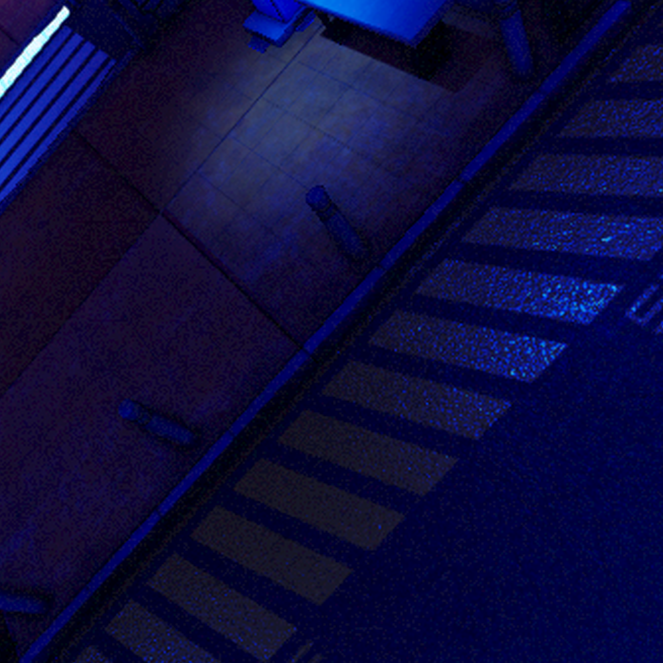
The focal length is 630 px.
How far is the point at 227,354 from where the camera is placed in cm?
767

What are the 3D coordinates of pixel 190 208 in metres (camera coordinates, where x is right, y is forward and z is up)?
(-2.00, 9.37, 1.66)

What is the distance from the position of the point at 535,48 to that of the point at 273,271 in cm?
383

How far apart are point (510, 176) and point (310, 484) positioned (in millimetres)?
3942

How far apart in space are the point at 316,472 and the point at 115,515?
8.73 ft

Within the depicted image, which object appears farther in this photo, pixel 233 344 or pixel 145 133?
pixel 145 133

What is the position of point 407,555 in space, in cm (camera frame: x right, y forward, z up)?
(71, 560, -210)

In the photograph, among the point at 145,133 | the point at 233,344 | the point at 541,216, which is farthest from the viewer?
the point at 145,133

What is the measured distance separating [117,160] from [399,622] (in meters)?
8.75

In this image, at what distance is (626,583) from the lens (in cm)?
468

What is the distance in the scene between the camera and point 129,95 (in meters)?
11.7

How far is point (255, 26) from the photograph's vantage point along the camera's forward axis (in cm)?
1042

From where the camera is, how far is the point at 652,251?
5942 mm

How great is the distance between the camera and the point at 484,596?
16.8 ft

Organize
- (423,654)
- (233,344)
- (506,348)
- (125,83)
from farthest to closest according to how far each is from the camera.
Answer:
1. (125,83)
2. (233,344)
3. (506,348)
4. (423,654)

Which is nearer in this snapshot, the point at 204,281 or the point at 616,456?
the point at 616,456

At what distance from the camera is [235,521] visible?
6689 mm

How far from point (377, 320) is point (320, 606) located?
10.2 ft

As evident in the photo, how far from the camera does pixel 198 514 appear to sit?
22.9 feet

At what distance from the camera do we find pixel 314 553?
606cm

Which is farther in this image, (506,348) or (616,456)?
(506,348)

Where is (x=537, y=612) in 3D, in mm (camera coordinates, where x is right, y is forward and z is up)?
(1689, 4860, -2313)

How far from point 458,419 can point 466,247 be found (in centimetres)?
197
